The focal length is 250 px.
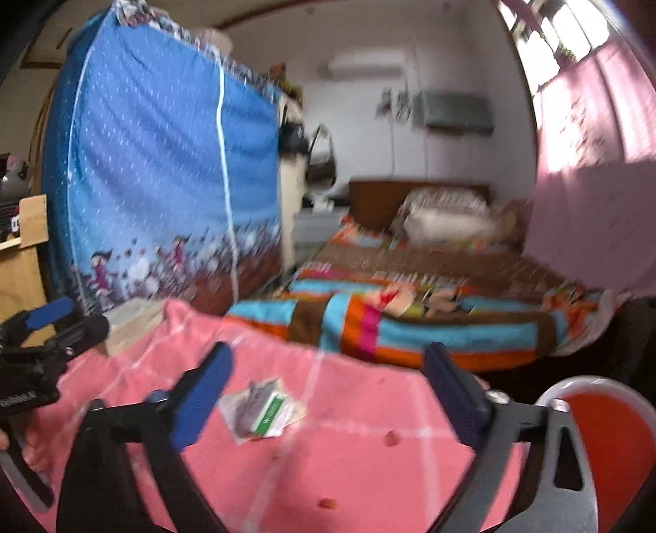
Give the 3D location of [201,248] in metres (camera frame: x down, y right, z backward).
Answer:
(-0.107, -0.521, -0.979)

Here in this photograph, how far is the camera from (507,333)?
0.444m

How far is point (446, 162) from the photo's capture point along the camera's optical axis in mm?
2098

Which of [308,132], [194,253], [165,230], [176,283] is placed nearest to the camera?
[165,230]

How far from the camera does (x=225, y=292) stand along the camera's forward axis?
1169 millimetres

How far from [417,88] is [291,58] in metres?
1.498

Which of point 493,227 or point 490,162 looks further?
point 490,162

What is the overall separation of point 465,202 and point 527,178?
1.886 feet

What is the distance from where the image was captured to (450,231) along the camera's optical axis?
1.680 m

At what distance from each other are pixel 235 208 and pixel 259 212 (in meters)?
0.274

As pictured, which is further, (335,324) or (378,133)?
(378,133)

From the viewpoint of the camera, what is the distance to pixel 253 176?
1377 mm

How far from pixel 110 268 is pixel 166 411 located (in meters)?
0.809

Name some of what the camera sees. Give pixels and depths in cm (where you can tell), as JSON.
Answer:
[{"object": "pink checked cloth", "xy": [349, 471], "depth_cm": 12.9}, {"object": "crumpled wrapper", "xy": [262, 410], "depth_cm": 15.6}, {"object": "red bin", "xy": [607, 443]}]

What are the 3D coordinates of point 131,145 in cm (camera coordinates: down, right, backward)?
(-43.2, -64.8, -57.8)

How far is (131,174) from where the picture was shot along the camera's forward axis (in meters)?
0.605

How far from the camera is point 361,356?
50.0 centimetres

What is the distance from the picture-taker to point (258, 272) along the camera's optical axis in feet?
4.928
